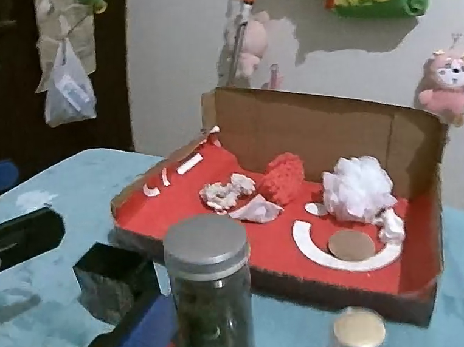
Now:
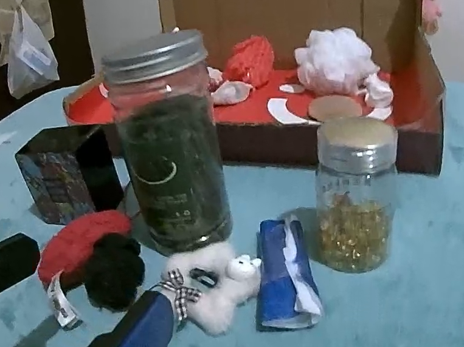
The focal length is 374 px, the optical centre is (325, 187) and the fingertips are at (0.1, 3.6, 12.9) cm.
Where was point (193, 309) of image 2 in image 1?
out of view
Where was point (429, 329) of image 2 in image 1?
out of view
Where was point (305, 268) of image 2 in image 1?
out of view
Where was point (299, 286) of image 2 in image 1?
out of view
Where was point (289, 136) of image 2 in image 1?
[308, 287]
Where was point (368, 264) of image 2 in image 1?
out of view
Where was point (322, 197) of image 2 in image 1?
out of view
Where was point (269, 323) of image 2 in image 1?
out of view
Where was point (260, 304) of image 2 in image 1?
out of view
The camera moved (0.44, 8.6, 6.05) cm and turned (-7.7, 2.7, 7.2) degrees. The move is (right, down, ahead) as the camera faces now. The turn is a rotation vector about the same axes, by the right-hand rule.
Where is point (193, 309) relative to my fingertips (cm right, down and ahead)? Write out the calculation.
Match in image 1: out of view, so can't triangulate
Estimated depth ≈ 17.2 cm
Right of the camera ≈ -6.6 cm
Down from the camera ≈ 6.2 cm
From the fingertips = (right, down, depth) - fingertips = (-6.6, 6.2, 17.2) - (0.1, 3.6, 12.9) = (-6.7, 2.6, 4.3) cm
Would closing now pinch that exact spot? no
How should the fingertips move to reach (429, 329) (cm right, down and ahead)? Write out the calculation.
Match in image 1: out of view, so can't triangulate
Estimated depth ≈ 17.2 cm
Right of the camera ≈ 5.2 cm
Down from the camera ≈ 7.1 cm
From the fingertips = (right, down, depth) - fingertips = (5.2, 7.1, 17.2) - (0.1, 3.6, 12.9) = (5.1, 3.5, 4.3) cm
Would closing now pinch that exact spot? no
